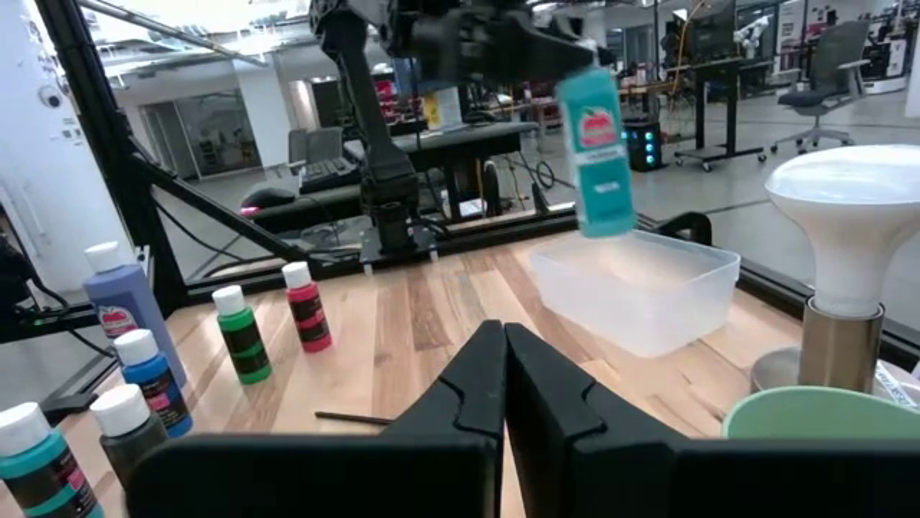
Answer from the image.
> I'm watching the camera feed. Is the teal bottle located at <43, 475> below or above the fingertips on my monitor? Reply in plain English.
The teal bottle located at <43, 475> appears below the fingertips in the picture.
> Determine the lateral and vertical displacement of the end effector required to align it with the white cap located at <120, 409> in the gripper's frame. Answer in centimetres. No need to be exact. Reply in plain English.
Aligning the claw with the white cap located at <120, 409> in the end effector's frame takes 23 cm to the left and 14 cm down.
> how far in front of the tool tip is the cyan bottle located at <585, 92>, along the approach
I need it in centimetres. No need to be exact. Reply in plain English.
Counting only the direction the gripper points, the cyan bottle located at <585, 92> is ahead of the jaw tips by 30 cm.
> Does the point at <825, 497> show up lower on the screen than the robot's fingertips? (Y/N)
Y.
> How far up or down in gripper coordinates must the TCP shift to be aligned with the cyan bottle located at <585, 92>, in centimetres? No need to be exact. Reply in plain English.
The up/down offset of the cyan bottle located at <585, 92> from the tool axis, in the gripper frame, is 5 cm up.
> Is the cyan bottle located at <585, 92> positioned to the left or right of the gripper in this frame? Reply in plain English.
Relative to the gripper, the cyan bottle located at <585, 92> is on the right.
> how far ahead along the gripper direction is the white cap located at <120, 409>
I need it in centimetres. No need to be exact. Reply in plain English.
Ignoring sideways offset, the white cap located at <120, 409> is ahead of the fingertips along the tool axis by 15 cm.
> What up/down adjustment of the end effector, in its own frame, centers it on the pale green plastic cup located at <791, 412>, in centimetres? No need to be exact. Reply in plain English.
For the arm to point straight at the pale green plastic cup located at <791, 412>, its up/down shift in gripper coordinates is 7 cm down.
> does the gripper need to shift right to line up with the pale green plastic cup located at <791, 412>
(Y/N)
Y
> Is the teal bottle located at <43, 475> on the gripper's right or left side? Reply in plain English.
From the hand's current position, the teal bottle located at <43, 475> is to the left.
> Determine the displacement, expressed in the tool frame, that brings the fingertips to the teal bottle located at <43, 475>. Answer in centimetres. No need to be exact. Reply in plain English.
In the end effector's own frame, reaching the teal bottle located at <43, 475> takes a move of 28 cm to the left, 18 cm down and 14 cm forward.
